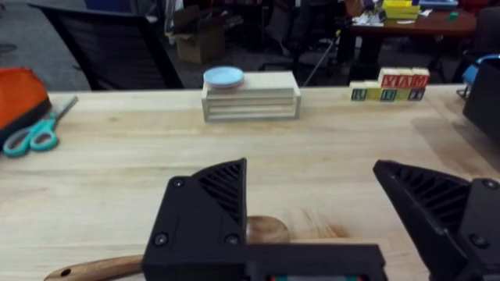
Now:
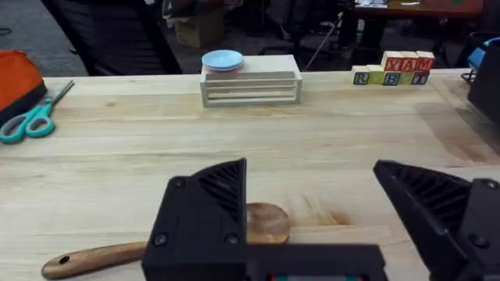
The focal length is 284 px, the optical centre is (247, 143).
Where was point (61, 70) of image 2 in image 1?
[64, 86]
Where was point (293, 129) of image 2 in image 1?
[292, 144]
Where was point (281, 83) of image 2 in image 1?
[281, 100]
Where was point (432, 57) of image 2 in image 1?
[427, 74]
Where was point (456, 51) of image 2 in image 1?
[452, 67]
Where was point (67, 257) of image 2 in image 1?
[68, 270]
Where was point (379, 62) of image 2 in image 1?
[376, 79]
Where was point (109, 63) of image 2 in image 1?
[112, 79]
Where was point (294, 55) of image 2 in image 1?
[294, 70]
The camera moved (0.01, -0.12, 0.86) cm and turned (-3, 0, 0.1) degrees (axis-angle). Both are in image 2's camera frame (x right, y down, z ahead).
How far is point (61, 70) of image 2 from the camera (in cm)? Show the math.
In image 1: (64, 86)
Lens distortion: small
Without the rotation = (64, 86) rotated by (3, 0, -0.1) degrees = (62, 71)
Shift in x = 62 - 61 = 1 px, too small to triangulate
Depth ~ 266.6 cm
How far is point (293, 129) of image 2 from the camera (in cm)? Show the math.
In image 1: (292, 144)
Lens distortion: small
Without the rotation = (292, 144) rotated by (3, 0, -0.1) degrees = (292, 129)
Shift in x = 292 - 293 = -1 px, too small to triangulate
Depth ~ 48.1 cm
